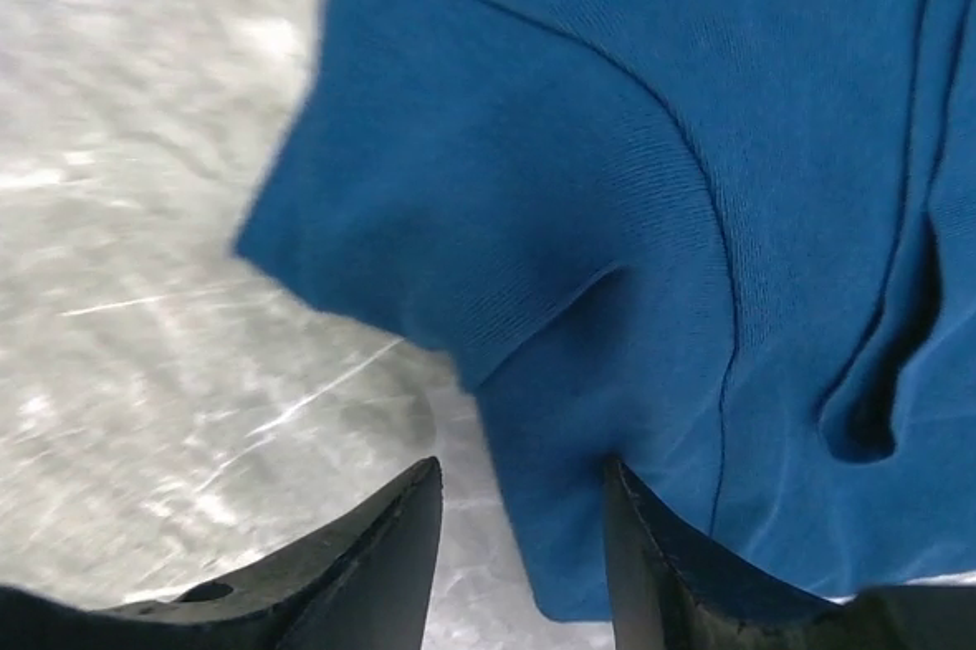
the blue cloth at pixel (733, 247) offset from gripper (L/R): 0.04 m right
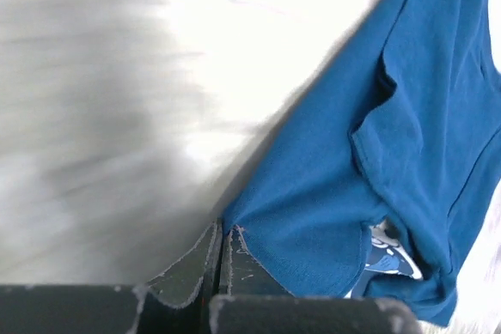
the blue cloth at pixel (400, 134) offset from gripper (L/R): 0.11 m right
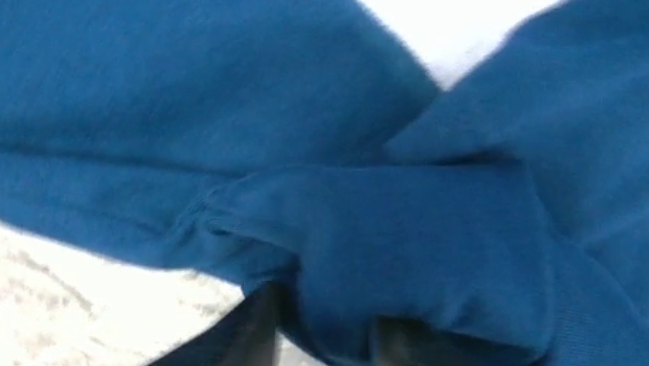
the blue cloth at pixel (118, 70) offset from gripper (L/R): 0.05 m left
